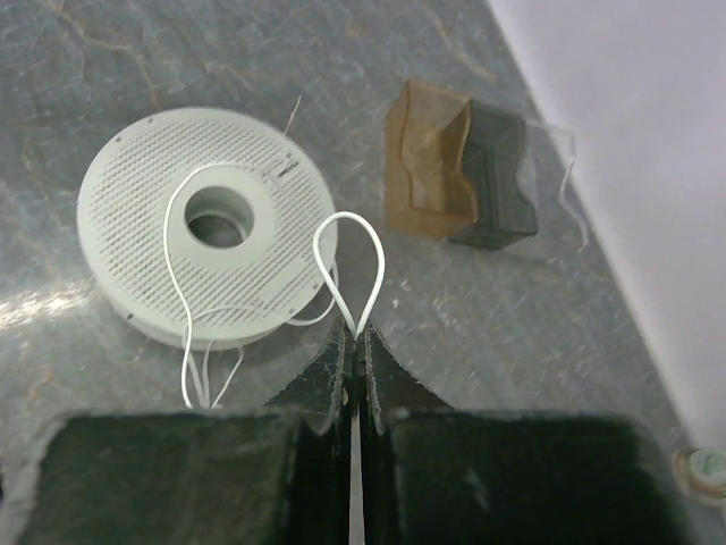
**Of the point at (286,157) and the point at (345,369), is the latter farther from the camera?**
No

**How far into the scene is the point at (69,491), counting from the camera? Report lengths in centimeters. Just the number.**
3.0

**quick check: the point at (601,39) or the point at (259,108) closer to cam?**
point at (259,108)

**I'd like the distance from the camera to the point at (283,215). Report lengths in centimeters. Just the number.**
37.8

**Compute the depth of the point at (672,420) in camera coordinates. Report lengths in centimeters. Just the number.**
59.0

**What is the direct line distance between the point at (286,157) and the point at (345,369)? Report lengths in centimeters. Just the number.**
32.8

